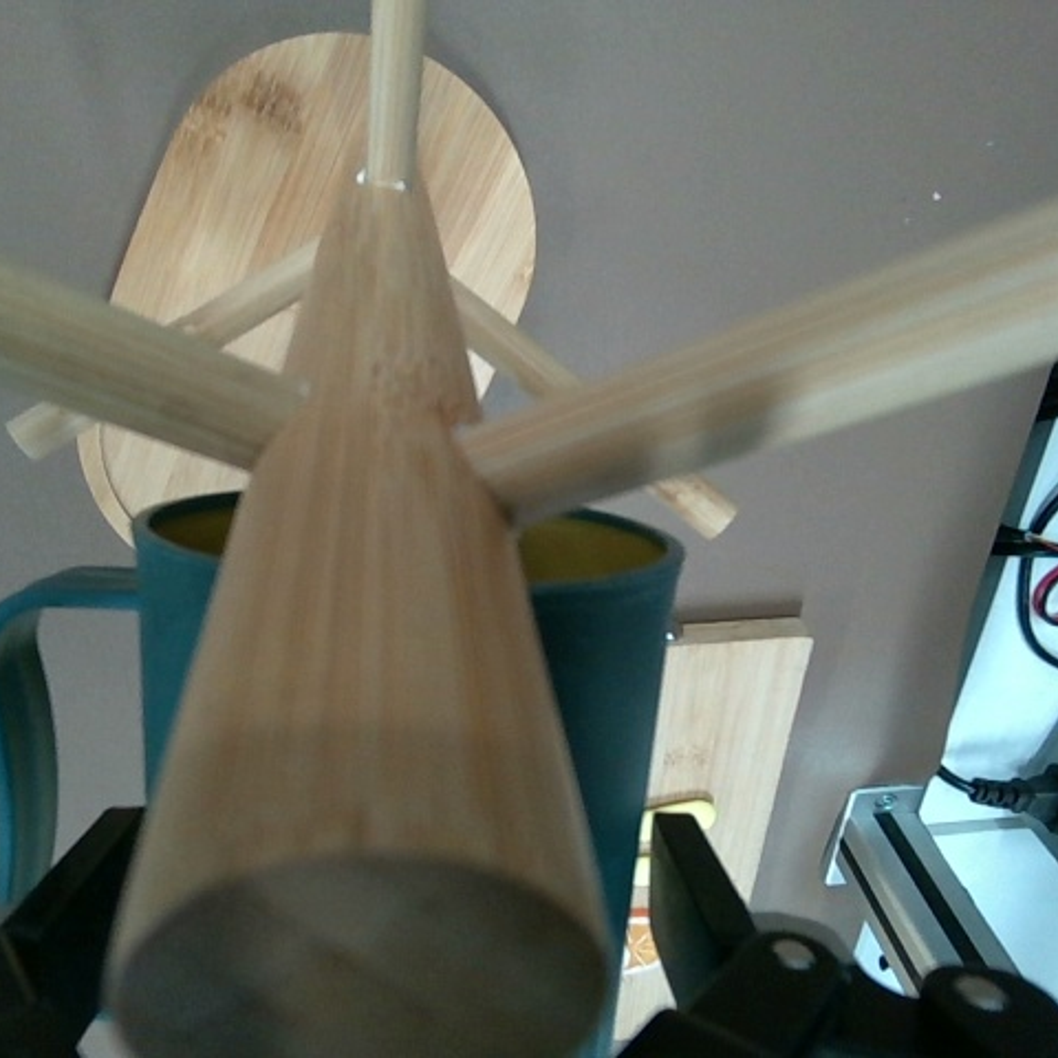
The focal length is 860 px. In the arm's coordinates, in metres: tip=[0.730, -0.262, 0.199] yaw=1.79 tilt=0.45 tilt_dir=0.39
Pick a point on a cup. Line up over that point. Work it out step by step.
Cup: pixel (613, 640)
Going straight down, the gripper lands at: (383, 437)
Gap right in the picture ≈ 0.031 m
Gap up in the picture ≈ 0.069 m, ignoring height (the point only appears below the landing spot because of the viewpoint)
Picture right, in the arm's axes = (cos(yaw), sin(yaw)) = (cos(1.79), sin(1.79)) = (-0.217, 0.976)
Picture up, in the arm's axes = (-sin(yaw), cos(yaw)) = (-0.976, -0.217)
Move = gap right * picture right + gap up * picture up = 0.031 * (-0.217, 0.976) + 0.069 * (-0.976, -0.217) = (-0.074, 0.015) m
Target = tip + move = (0.730, -0.262) + (-0.074, 0.015) = (0.656, -0.247) m
Distance to move = sqrt((-0.074)^2 + 0.015^2) = 0.076 m
Lined up before moving (within 0.02 m)? 0.076 >= 0.02, so no
